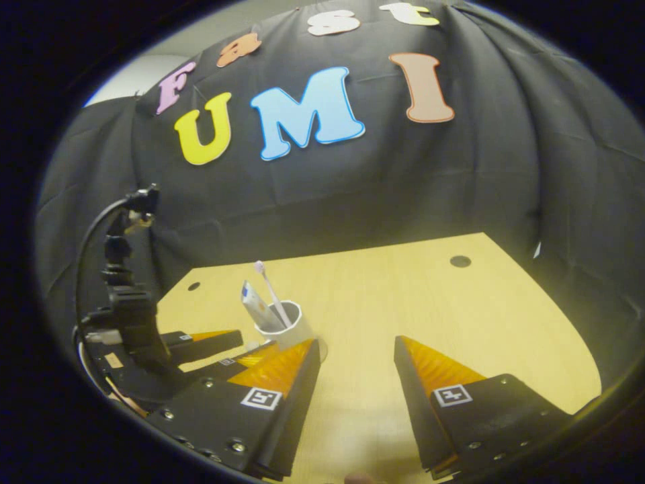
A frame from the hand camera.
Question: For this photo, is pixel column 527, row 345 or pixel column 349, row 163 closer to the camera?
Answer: pixel column 527, row 345

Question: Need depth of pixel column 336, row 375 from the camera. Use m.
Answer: 0.262 meters

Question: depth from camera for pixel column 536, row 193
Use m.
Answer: 0.401 meters

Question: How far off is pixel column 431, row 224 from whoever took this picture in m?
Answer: 0.577 meters

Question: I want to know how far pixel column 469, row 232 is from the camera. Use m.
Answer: 0.548 meters

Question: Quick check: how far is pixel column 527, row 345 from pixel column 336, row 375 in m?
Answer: 0.298 meters

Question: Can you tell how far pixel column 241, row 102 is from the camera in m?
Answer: 0.566 meters

